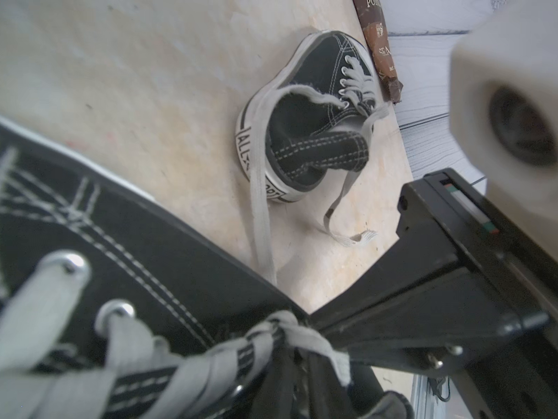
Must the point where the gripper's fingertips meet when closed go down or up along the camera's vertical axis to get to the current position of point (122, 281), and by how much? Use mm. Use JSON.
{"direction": "up", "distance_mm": 36}

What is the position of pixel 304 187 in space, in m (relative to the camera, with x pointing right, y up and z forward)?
(0.015, 0.011, 0.131)

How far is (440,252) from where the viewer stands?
0.08 meters

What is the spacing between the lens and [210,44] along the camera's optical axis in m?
0.14

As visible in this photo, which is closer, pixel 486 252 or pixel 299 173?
pixel 486 252

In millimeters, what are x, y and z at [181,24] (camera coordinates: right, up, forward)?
(-49, 89, 129)

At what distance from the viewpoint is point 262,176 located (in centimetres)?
11.5

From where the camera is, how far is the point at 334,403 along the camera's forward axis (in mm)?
59

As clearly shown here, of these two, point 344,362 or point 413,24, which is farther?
point 413,24

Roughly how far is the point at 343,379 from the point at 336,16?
41.6 centimetres

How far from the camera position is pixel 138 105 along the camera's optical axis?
0.336 feet

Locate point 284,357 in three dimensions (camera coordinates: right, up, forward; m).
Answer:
(0.002, -0.046, 0.076)

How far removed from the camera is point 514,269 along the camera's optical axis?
0.252 feet

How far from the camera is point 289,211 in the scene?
16.3 cm

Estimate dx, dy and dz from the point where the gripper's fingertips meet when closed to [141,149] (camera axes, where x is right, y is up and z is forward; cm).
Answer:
(-6.1, 7.7, 0.7)

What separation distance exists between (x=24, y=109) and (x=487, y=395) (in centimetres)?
19.1

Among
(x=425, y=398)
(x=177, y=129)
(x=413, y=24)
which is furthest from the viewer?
(x=413, y=24)

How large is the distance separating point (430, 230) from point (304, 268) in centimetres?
8.9

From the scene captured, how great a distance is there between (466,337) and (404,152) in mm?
557

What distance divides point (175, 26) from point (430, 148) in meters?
0.63

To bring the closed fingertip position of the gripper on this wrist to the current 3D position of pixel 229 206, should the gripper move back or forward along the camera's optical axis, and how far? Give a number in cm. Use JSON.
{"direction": "forward", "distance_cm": 3.4}

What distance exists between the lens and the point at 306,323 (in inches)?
3.85

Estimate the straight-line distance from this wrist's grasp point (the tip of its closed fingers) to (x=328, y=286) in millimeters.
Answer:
94

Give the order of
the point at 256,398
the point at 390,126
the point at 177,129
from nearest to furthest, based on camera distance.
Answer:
the point at 256,398, the point at 177,129, the point at 390,126

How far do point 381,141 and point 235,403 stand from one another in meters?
0.42

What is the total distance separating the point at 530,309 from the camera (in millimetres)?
67

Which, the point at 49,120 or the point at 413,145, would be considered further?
the point at 413,145
